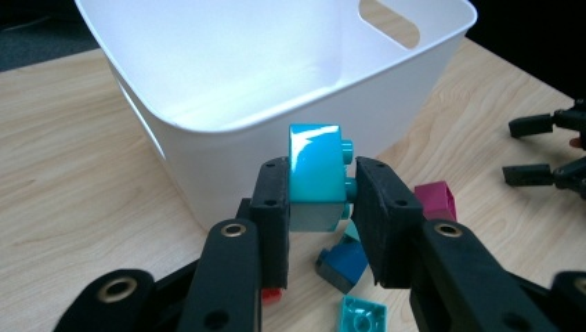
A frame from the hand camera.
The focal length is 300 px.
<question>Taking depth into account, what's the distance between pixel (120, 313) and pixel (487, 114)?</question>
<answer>457 mm</answer>
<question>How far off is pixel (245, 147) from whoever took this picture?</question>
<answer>150 mm</answer>
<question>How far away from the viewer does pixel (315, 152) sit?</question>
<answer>107 mm</answer>
